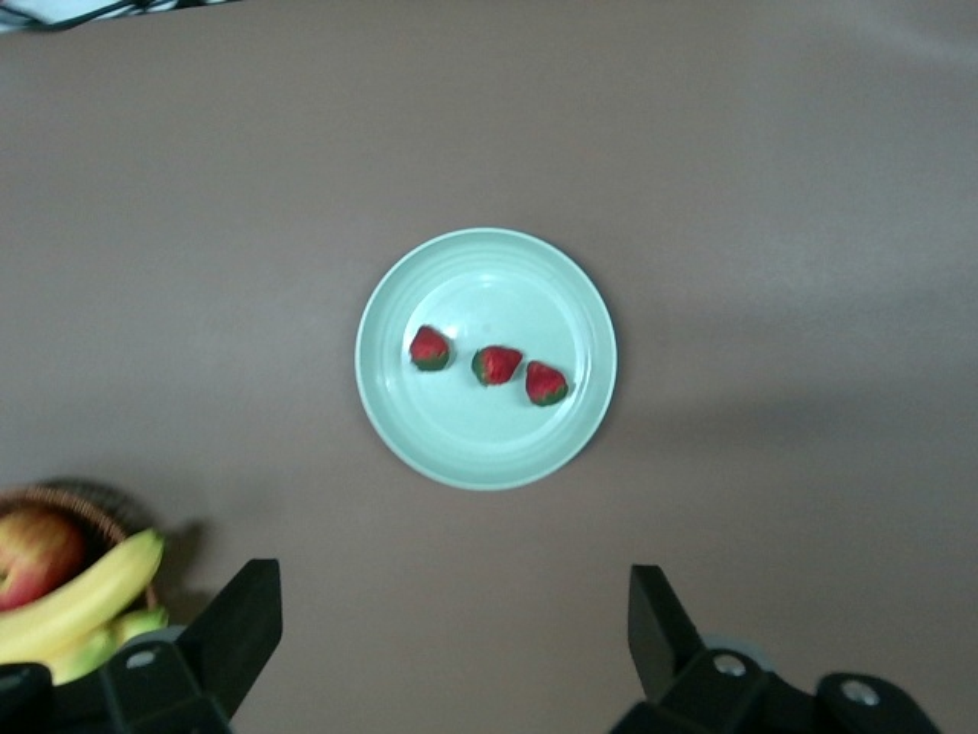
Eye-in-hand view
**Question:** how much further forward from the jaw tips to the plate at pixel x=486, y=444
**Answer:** 0.31 m.

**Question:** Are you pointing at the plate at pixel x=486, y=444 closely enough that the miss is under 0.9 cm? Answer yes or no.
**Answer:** No.

